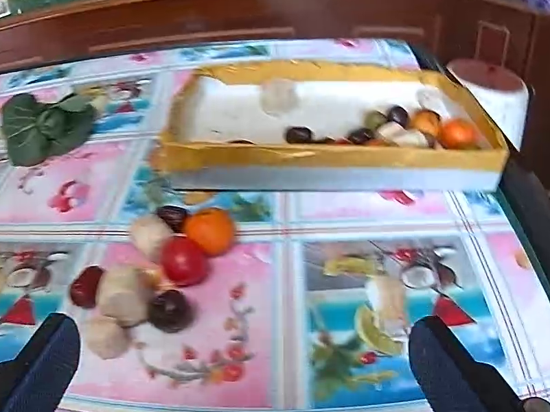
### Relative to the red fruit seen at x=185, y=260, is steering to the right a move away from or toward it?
away from

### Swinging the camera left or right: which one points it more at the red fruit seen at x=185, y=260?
left

